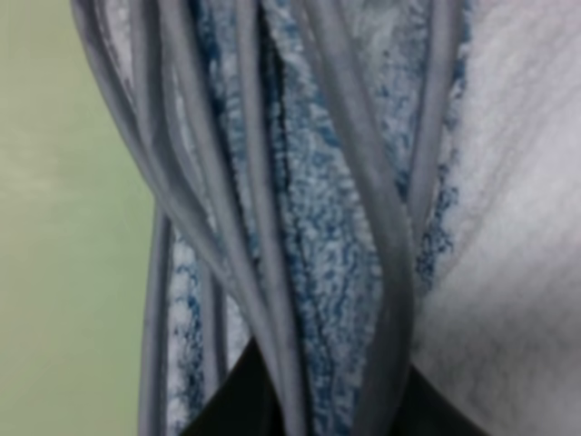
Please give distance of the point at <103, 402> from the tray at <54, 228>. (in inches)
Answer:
~2.7 inches
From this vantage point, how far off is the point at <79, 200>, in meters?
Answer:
~0.212 meters
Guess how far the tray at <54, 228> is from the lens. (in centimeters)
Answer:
~21.0 centimeters
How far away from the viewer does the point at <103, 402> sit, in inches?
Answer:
~8.3 inches
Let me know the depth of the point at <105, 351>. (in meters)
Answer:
~0.211 meters
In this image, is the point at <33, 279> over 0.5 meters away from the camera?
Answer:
No
